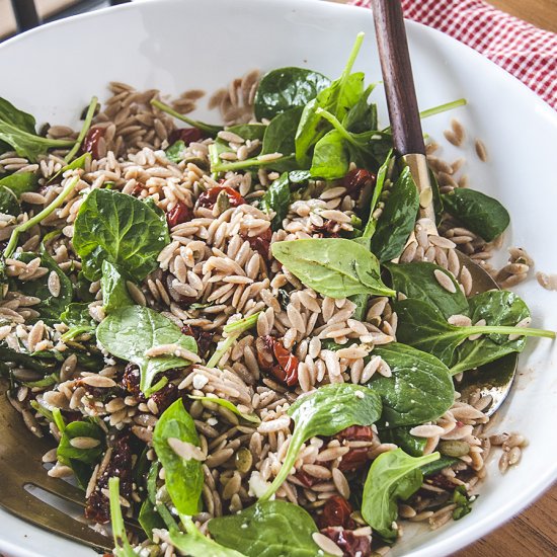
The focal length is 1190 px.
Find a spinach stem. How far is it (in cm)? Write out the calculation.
Location: (436, 110)
Edges: (381, 132), (466, 100)
Span in pixels = √((466 − 381)² + (132 − 100)²) = 91 px
Actual span ≈ 4.1 cm
Depth = focal length × actual span / span in pixels = 1190 × 4.1 / 91 = 53.6 cm
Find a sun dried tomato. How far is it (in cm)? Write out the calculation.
Location: (110, 471)
Edges: (95, 522), (129, 432)
Span in pixels = √((129 − 95)² + (522 − 432)²) = 96 px
Actual span ≈ 3.6 cm
Depth = focal length × actual span / span in pixels = 1190 × 3.6 / 96 = 44.6 cm
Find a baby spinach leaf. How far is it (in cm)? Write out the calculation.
Location: (329, 103)
Edges: (296, 159), (363, 33)
Span in pixels = √((363 − 296)² + (159 − 33)²) = 143 px
Actual span ≈ 6.3 cm
Depth = focal length × actual span / span in pixels = 1190 × 6.3 / 143 = 52.4 cm
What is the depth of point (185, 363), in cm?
45.3
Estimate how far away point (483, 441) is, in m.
0.467
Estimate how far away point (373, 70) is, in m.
0.571
